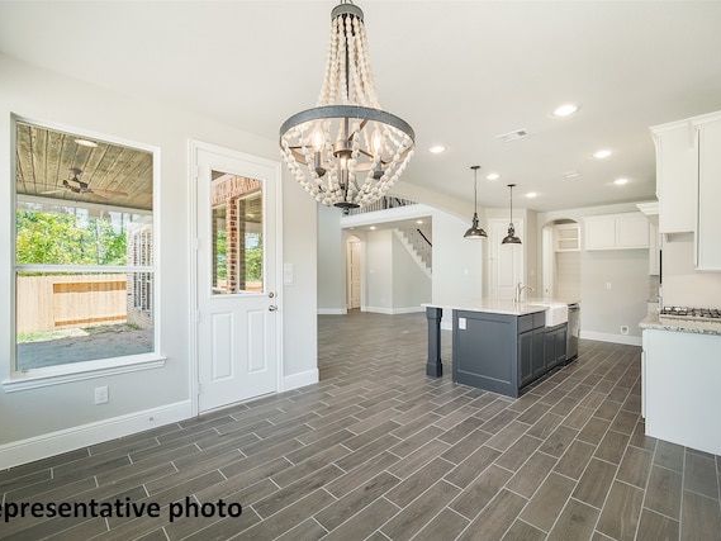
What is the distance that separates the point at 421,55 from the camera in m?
2.20

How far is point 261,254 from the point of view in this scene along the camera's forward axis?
11.8 ft

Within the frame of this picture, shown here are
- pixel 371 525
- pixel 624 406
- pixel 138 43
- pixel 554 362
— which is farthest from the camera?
pixel 554 362

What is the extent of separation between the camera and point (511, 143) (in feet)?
12.2

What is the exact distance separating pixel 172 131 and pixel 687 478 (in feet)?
15.1

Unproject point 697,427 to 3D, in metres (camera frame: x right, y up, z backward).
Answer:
(2.50, -1.17, -2.53)

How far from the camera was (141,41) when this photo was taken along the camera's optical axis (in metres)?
2.10

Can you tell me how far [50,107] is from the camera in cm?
241

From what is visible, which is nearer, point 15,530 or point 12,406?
point 15,530

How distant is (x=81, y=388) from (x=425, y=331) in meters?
6.07

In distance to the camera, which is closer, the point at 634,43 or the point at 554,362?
the point at 634,43

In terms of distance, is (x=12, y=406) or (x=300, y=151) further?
(x=12, y=406)

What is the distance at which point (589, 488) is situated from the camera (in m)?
2.08

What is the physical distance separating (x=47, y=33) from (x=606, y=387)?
579 cm

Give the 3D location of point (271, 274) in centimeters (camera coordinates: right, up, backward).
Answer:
(-96, -4, -365)

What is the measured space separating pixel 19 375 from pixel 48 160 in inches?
61.1

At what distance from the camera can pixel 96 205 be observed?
272 cm

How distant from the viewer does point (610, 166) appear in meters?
4.44

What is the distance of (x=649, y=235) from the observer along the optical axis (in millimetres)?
5644

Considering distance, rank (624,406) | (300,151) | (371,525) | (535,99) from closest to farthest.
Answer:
(300,151), (371,525), (535,99), (624,406)

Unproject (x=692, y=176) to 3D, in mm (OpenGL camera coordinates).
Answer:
(2508, 709, -2574)

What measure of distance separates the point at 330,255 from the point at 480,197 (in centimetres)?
514

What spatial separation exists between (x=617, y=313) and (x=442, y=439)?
5655mm
